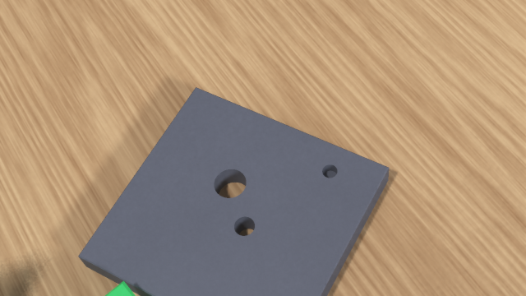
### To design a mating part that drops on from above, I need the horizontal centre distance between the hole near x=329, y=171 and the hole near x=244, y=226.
4.2 centimetres

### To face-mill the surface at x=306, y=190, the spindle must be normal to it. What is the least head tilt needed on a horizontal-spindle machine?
90°

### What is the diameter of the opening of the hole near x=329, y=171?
0.6 centimetres

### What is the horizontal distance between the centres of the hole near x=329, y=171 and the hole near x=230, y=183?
4.1 centimetres

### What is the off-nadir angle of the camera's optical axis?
31°

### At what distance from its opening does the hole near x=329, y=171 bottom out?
0.5 centimetres

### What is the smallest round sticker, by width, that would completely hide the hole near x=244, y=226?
0.8 centimetres

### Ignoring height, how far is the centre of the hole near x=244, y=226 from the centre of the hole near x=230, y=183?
2.1 centimetres

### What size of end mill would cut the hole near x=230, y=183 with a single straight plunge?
1.4 centimetres

